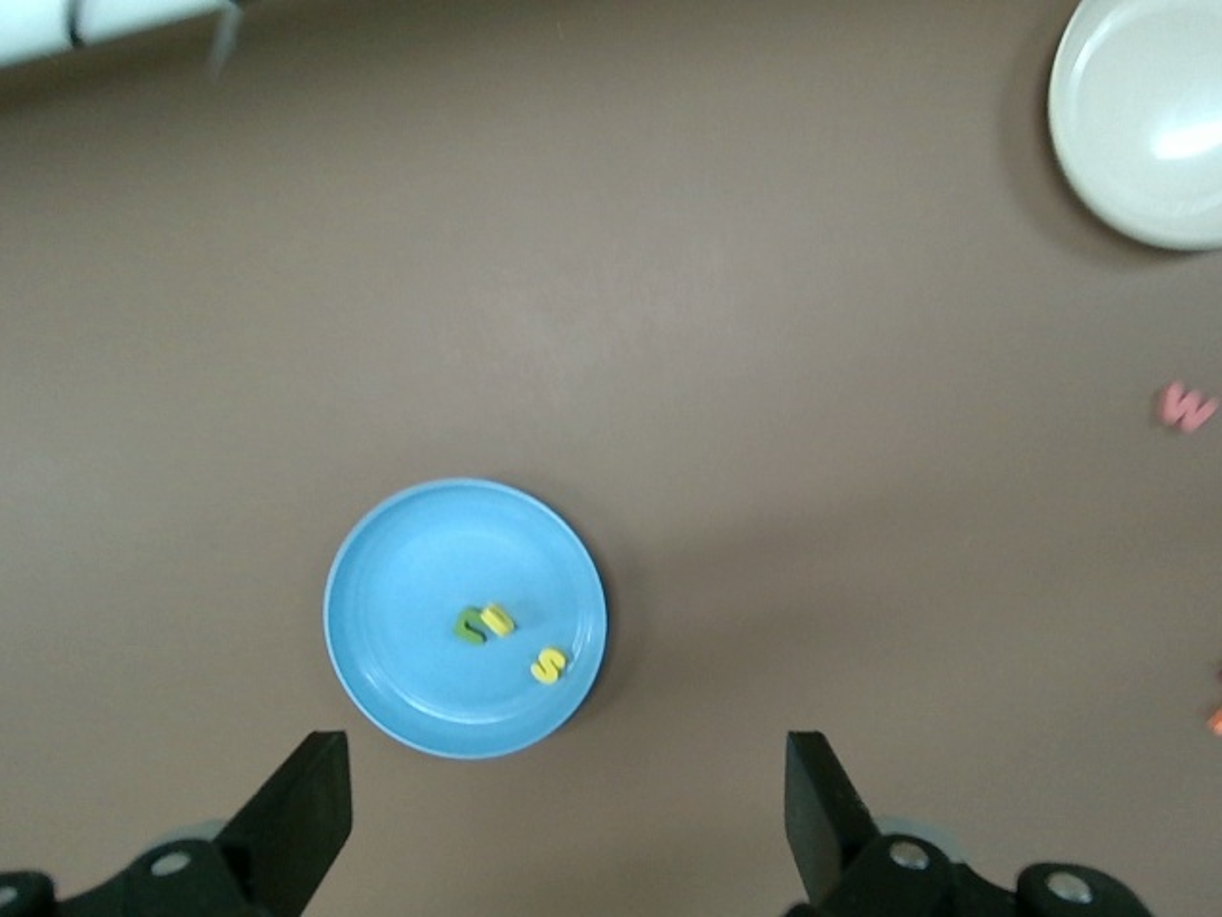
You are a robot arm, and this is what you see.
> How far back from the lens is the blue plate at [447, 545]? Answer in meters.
It's roughly 0.529 meters from the lens.
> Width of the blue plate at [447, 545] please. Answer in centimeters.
Probably around 19.7 centimeters.
